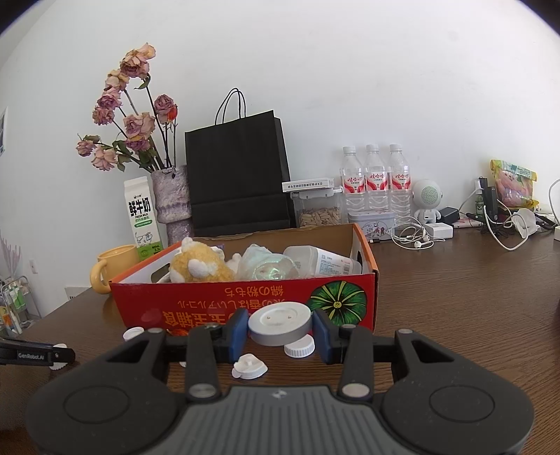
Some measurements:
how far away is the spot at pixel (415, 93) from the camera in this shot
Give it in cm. 55.2 centimeters.
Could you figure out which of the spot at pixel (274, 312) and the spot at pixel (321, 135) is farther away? The spot at pixel (321, 135).
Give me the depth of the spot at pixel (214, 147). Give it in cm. 59.6 centimeters.
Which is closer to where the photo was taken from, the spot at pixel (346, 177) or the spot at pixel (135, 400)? The spot at pixel (135, 400).
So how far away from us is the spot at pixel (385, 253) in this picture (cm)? 47.5 centimeters.
